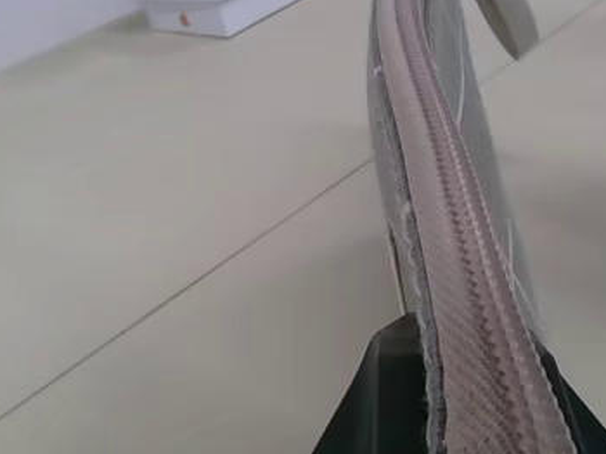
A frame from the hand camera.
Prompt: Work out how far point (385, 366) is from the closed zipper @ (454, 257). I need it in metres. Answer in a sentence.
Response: distance from point (385, 366) to the closed zipper @ (454, 257) is roughly 0.014 m

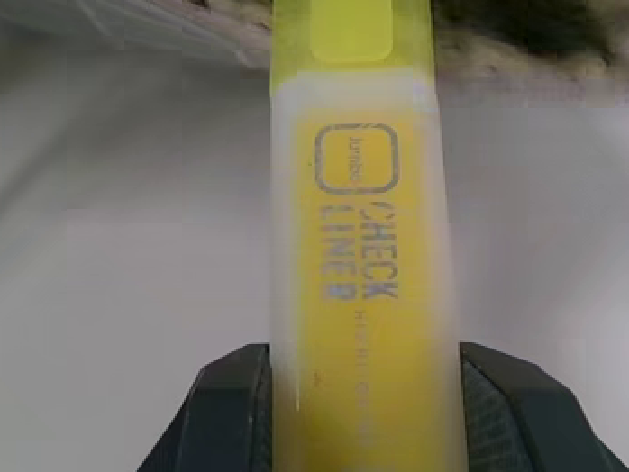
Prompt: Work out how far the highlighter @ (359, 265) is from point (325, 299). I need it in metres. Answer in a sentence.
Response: distance from the highlighter @ (359, 265) to point (325, 299) is roughly 0.006 m

